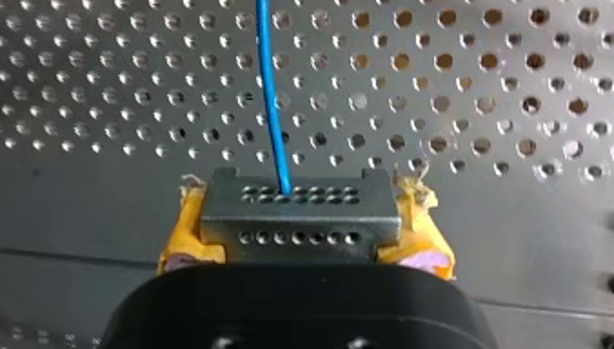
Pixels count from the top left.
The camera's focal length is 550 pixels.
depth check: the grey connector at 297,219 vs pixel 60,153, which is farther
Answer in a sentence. In this photo, of the grey connector at 297,219 and pixel 60,153, the more distant one is pixel 60,153.
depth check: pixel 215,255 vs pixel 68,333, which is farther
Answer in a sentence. In this photo, of pixel 215,255 and pixel 68,333, the more distant one is pixel 68,333.
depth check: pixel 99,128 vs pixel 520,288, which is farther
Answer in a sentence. In this photo, of pixel 99,128 and pixel 520,288, the more distant one is pixel 99,128.
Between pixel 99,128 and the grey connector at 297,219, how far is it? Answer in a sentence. The distance from the grey connector at 297,219 to pixel 99,128 is 0.256 metres.
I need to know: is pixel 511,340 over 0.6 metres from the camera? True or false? False
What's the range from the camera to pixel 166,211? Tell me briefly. Measured from the camera, pixel 166,211 is 0.337 metres away.
